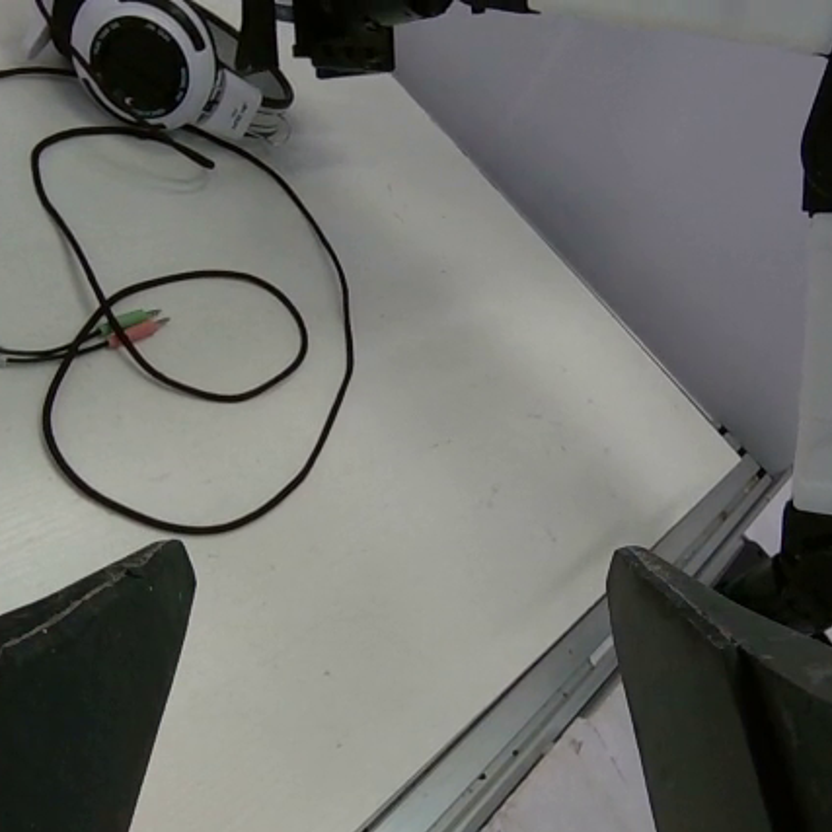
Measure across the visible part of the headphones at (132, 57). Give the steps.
Real span ≈ 19.2 cm
Opposite edges: (28, 41), (286, 82)
Span in the image = √((286 - 28)² + (82 - 41)²) = 261 px
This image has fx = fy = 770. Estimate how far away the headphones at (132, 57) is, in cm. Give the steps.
Distance = focal length × real span / span in the image = 770 × 19.2 / 261 = 56.6 cm
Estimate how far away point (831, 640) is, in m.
0.653
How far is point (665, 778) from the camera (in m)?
0.115
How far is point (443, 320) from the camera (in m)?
0.643
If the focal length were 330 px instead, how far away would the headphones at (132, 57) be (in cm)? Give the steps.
Distance = focal length × real span / span in the image = 330 × 19.2 / 261 = 24.3 cm
